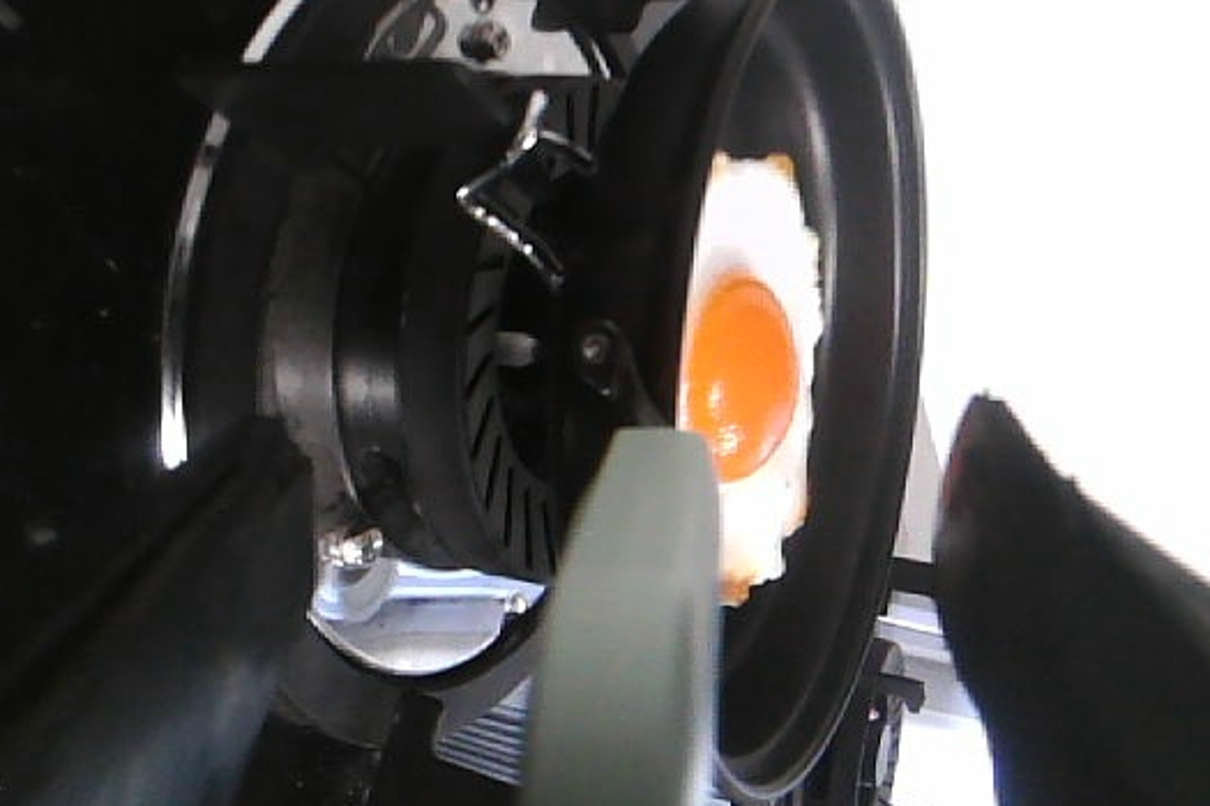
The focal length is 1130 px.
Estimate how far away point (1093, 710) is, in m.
0.084
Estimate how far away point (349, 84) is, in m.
0.155
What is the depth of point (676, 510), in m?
0.097
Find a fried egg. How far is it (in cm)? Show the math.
Location: (752, 328)
Edge pixels: (728, 604), (767, 157)
Span in pixels = √((767 - 728)² + (604 - 157)²) = 449 px
True span ≈ 9.6 cm
Depth = focal length · true span / span in pixels = 1130 · 9.6 / 449 = 24.2 cm
